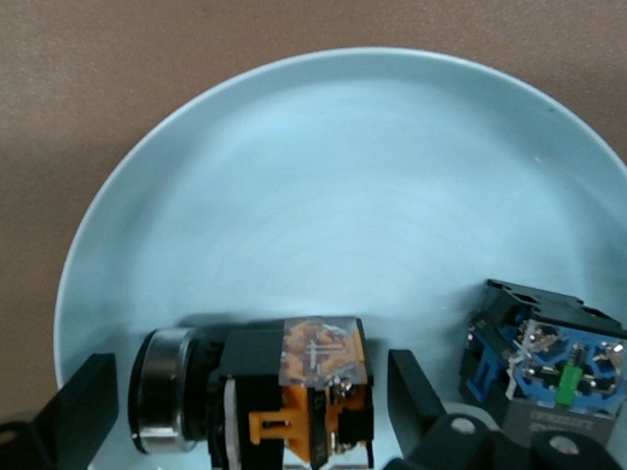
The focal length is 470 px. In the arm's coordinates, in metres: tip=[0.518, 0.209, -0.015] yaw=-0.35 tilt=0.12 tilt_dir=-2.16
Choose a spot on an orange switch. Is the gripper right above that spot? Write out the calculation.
Orange switch: pixel (292, 373)
Where the gripper would land: (254, 362)
Error right in the picture ~ 0.014 m
Error up in the picture ~ 0.019 m (measured in the arm's xy plane; from this camera angle, the point appears below the landing spot)
Picture right, in the arm's axes = (cos(yaw), sin(yaw)) = (cos(-0.35), sin(-0.35)) = (0.939, -0.343)
Picture up, in the arm's axes = (-sin(yaw), cos(yaw)) = (0.343, 0.939)
Move = error right * picture right + error up * picture up = 0.014 * (0.939, -0.343) + 0.019 * (0.343, 0.939) = (0.020, 0.013) m
Goal = tip + move = (0.518, 0.209) + (0.020, 0.013) = (0.538, 0.222) m
Distance to move = sqrt(0.020**2 + 0.013**2) = 0.024 m
Lined up (within 0.02 m)? 0.024 >= 0.02, so no
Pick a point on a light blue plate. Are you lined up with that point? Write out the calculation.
Light blue plate: pixel (353, 180)
Where the gripper would land: (254, 362)
Error right in the picture ~ 0.034 m
Error up in the picture ~ 0.065 m
Picture right, in the arm's axes = (cos(yaw), sin(yaw)) = (cos(-0.35), sin(-0.35)) = (0.939, -0.343)
Picture up, in the arm's axes = (-sin(yaw), cos(yaw)) = (0.343, 0.939)
Move = error right * picture right + error up * picture up = 0.034 * (0.939, -0.343) + 0.065 * (0.343, 0.939) = (0.054, 0.049) m
Goal = tip + move = (0.518, 0.209) + (0.054, 0.049) = (0.572, 0.258) m
Distance to move = sqrt(0.054**2 + 0.049**2) = 0.073 m
Lined up (within 0.02 m)? 0.073 >= 0.02, so no
